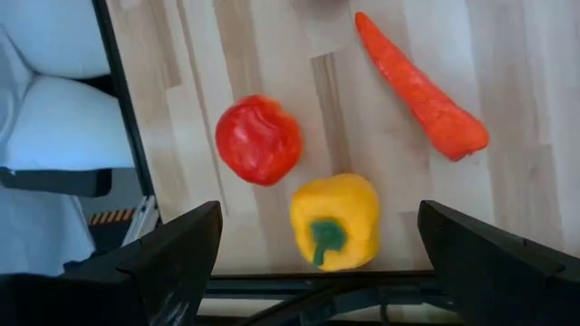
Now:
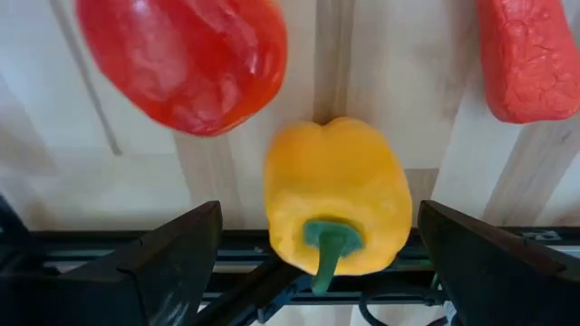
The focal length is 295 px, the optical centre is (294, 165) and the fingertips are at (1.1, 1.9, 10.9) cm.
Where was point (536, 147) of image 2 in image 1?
[511, 184]
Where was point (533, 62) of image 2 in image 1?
[438, 119]
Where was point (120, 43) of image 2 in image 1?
[228, 142]
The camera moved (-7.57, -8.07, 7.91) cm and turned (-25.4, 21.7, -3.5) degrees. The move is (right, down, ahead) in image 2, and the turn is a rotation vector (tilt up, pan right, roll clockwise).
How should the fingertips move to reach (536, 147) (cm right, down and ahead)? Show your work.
In image 1: (511, 184)
Lens distortion: small
Corrected for the turn = (511, 184) rotated by (25.4, -21.7, 3.5) degrees = (380, 64)
Parallax in x = 380 - 536 = -156 px
Pixels from centre = 380 - 294 = 86 px
Depth = (focal length * move right - pixels from centre * move ahead) / parallax = (295 * (-7.57) - 86 * 7.91) / (-156) = (-2233.15 - 680.26) / (-156) = -2913.41 / (-156) = 18.7 cm
Right of the camera ~ 15.5 cm
Down from the camera ~ -1.2 cm
Offset = (right, down, depth) - fingertips = (15.5, -1.2, 18.7) - (1.1, 1.9, 10.9) = (14.4, -3.1, 7.8) cm
Between the fingers? no
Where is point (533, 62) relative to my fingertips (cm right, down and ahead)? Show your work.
In image 1: (438, 119)
Lens distortion: small
Corrected for the turn = (438, 119) rotated by (25.4, -21.7, 3.5) degrees = (334, -15)
Parallax in x = 334 - 533 = -199 px
Pixels from centre = 334 - 294 = 40 px
Depth = (focal length * move right - pixels from centre * move ahead) / parallax = (295 * (-7.57) - 40 * 7.91) / (-199) = (-2233.15 - 316.4) / (-199) = -2549.55 / (-199) = 12.8 cm
Right of the camera ~ 10.5 cm
Down from the camera ~ -4.6 cm
Offset = (right, down, depth) - fingertips = (10.5, -4.6, 12.8) - (1.1, 1.9, 10.9) = (9.4, -6.5, 1.9) cm
Between the fingers? no
